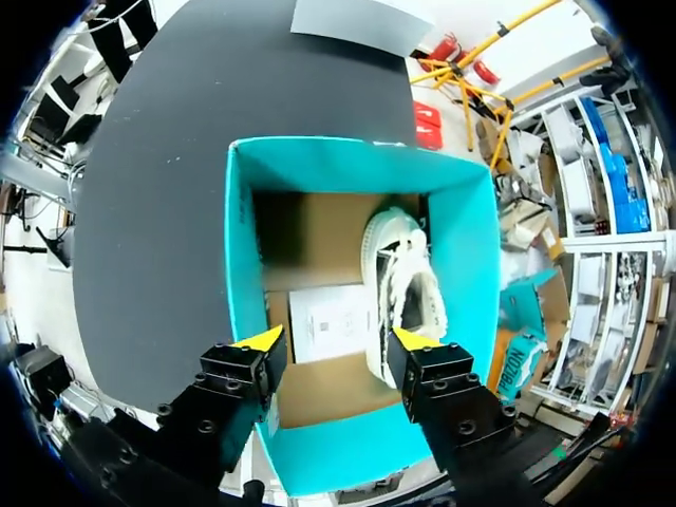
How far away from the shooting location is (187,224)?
0.269 metres

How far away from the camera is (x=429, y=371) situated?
0.225 ft

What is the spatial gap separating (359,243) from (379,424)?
311 millimetres

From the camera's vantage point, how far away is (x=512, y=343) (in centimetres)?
80.7

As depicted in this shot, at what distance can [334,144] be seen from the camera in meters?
0.174

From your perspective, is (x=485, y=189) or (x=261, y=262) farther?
(x=261, y=262)

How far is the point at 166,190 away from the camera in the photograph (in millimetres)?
257

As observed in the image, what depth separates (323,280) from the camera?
31.8 cm

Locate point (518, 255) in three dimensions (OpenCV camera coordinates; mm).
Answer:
(1246, 25, 1190)

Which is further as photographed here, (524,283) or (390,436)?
(524,283)

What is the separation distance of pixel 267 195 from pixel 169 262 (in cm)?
18.0

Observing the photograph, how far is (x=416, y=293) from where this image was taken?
270 millimetres

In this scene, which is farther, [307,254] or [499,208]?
[499,208]

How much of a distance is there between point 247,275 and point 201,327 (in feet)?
0.532

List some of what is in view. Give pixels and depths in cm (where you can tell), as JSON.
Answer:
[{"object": "white-and-black sneaker", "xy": [407, 288]}, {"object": "teal cardboard shoebox", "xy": [240, 265], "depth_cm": 17.5}]

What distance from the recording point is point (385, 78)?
1.199 ft

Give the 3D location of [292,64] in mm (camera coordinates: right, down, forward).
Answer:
(-91, -360, 313)

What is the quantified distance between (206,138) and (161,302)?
0.863 ft
